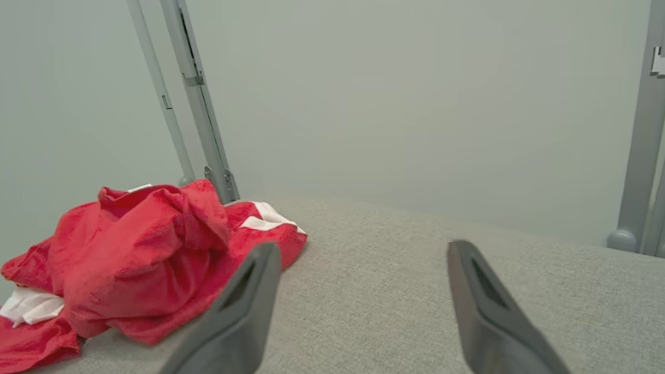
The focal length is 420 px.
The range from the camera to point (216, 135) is 48 inches.
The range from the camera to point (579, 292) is 13 inches.
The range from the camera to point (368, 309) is 13 inches.
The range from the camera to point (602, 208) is 25 inches.
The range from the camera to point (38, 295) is 16 inches.
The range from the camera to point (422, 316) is 12 inches.
